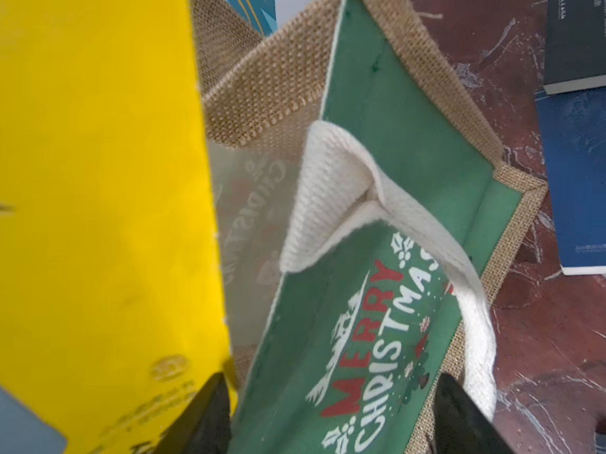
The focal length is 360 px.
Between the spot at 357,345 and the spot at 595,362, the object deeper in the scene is the spot at 595,362.
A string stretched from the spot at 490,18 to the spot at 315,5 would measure 28 cm.
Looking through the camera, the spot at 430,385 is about 28 cm away.
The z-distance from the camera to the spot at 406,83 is 13 cm.
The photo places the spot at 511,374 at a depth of 25 cm.
